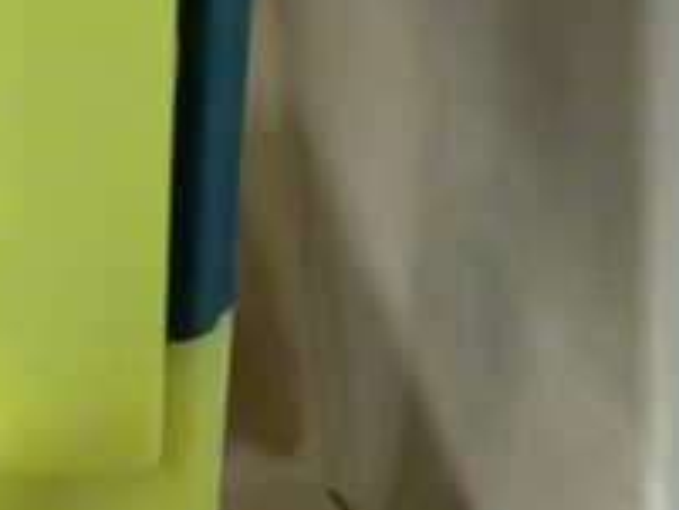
**Question:** Could you check which is nearer to the camera, point (146,221) or point (295,410)?
**Answer:** point (146,221)

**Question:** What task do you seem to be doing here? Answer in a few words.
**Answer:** can't tell from this view

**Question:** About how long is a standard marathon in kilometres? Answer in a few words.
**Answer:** about 42 kilometres

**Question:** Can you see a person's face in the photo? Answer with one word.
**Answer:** no

**Question:** Is point (258,403) farther from the camera than point (25,332), or is it the other way around?
**Answer:** point (258,403)

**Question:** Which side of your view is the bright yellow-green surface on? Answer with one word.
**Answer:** left

**Question:** From this vantage point, how far off is the spot at (35,170)? No need to be exact.
**Answer:** around 0.07 m

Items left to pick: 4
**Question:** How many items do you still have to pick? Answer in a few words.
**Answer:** 4 items

